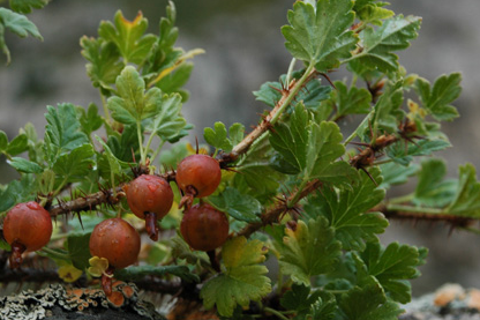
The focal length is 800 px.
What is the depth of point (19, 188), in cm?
18.7
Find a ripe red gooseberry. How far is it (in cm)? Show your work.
Location: (27, 229)
Opposite edges: (13, 267), (36, 202)
Size in the image = sqrt((36 - 13)^2 + (267 - 202)^2) = 69 px
Physical size ≈ 1.5 cm
Distance from the camera = focal length * physical size / size in the image = 800 * 1.5 / 69 = 17.4 cm
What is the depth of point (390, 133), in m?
0.188
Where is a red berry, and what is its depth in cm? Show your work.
Location: (150, 200)
Opposite edges: (145, 175), (156, 240)
Size in the image = sqrt((156 - 145)^2 + (240 - 175)^2) = 66 px
Physical size ≈ 1.4 cm
Distance from the camera = focal length * physical size / size in the image = 800 * 1.4 / 66 = 17.0 cm
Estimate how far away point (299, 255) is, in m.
0.184
